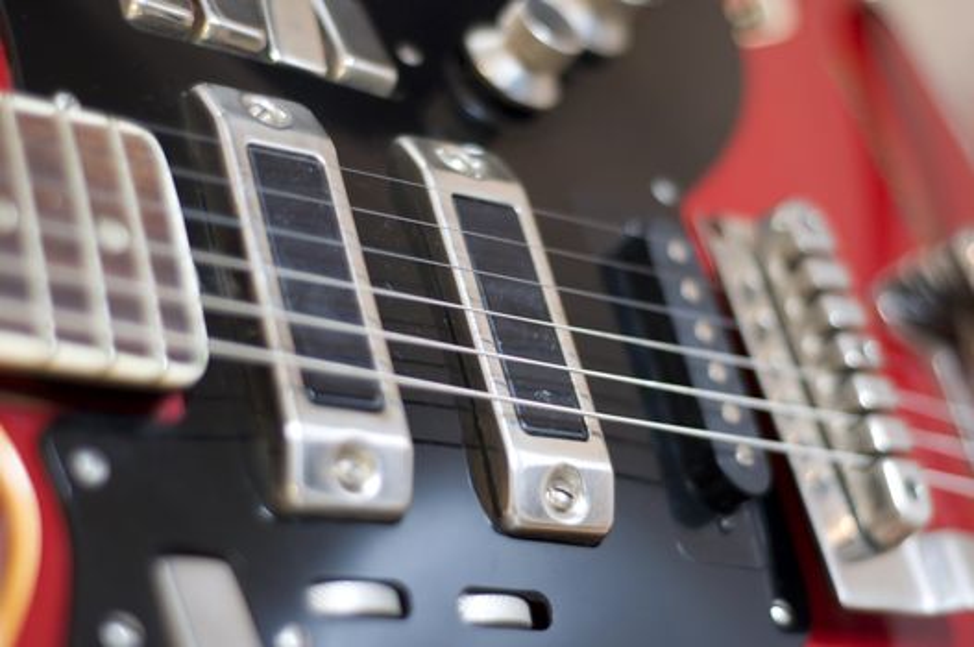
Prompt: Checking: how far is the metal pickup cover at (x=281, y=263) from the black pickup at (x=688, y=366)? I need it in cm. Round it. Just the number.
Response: 10

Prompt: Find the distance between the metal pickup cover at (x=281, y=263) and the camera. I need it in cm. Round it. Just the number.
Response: 35

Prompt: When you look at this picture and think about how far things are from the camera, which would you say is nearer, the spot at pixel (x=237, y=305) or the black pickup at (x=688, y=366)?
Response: spot at pixel (x=237, y=305)

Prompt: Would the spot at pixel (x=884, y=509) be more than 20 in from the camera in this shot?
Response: no

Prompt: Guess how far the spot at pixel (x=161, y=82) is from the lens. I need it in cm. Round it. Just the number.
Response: 36

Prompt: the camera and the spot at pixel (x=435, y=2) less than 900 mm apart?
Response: yes

